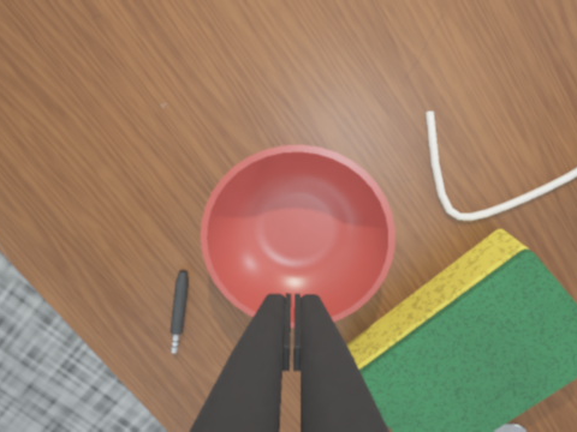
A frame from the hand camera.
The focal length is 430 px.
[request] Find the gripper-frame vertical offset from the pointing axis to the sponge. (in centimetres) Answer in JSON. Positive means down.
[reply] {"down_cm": 4.9}
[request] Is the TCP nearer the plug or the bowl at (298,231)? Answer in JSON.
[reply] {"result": "bowl"}
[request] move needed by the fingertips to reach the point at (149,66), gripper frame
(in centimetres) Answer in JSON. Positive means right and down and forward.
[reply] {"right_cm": -7.1, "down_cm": -7.9, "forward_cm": 9.1}
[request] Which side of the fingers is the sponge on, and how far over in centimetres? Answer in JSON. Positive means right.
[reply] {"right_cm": 8.9}
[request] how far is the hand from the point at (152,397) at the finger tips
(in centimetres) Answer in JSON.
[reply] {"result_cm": 17.1}
